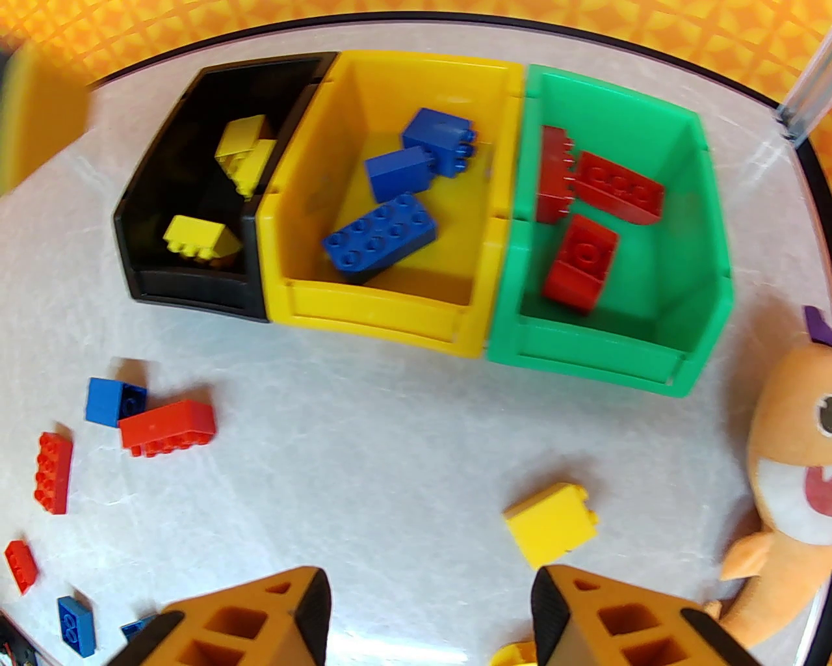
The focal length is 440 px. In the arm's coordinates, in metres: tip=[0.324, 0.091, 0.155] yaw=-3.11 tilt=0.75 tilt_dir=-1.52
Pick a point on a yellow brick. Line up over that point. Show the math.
Yellow brick: at (550, 523)
Spot straight below the gripper: (431, 519)
Offset right in the picture ≈ 0.060 m
Offset up in the picture ≈ -0.002 m
Picture right, in the arm's axes = (cos(yaw), sin(yaw)) = (cos(-3.11), sin(-3.11)) = (-1.000, -0.032)
Picture up, in the arm's axes = (-sin(yaw), cos(yaw)) = (0.032, -1.000)
Move = offset right · picture right + offset up · picture up = 0.060 · (-1.000, -0.032) + (-0.002) · (0.032, -1.000) = (-0.060, 0.000) m
New position = tip + move = (0.324, 0.091) + (-0.060, 0.000) = (0.264, 0.091) m
Distance to move = √((-0.060)² + 0.000²) = 0.060 m
Lined up to begin with (within 0.02 m)? 0.060 ≥ 0.02, so no
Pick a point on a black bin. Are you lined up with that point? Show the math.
Black bin: at (190, 293)
Spot straight below the gripper: (431, 519)
Offset right in the picture ≈ -0.147 m
Offset up in the picture ≈ 0.128 m
Picture right, in the arm's axes = (cos(yaw), sin(yaw)) = (cos(-3.11), sin(-3.11)) = (-1.000, -0.032)
Picture up, in the arm's axes = (-sin(yaw), cos(yaw)) = (0.032, -1.000)
Move = offset right · picture right + offset up · picture up = -0.147 · (-1.000, -0.032) + 0.128 · (0.032, -1.000) = (0.151, -0.123) m
New position = tip + move = (0.324, 0.091) + (0.151, -0.123) = (0.475, -0.032) m
Distance to move = √(0.151² + (-0.123)²) = 0.195 m
Lined up (within 0.02 m)? 0.195 ≥ 0.02, so no
